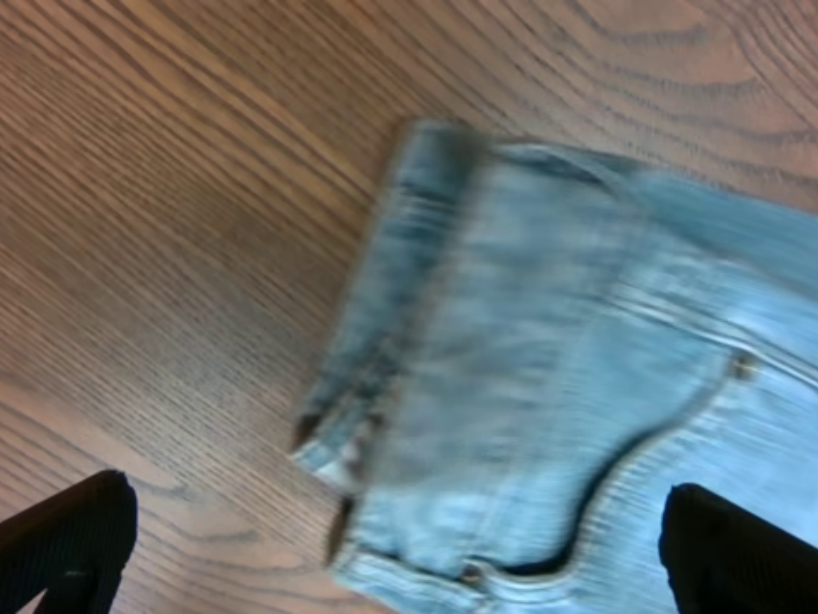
- how much do we shift the wrist sideways to center the fingers on the jeans @ <588, 393>
Give it in m.
- 0.081 m right.
- Along the approach axis only, how far from the fingertips to the jeans @ <588, 393>? Give it in m.
- Around 0.128 m.
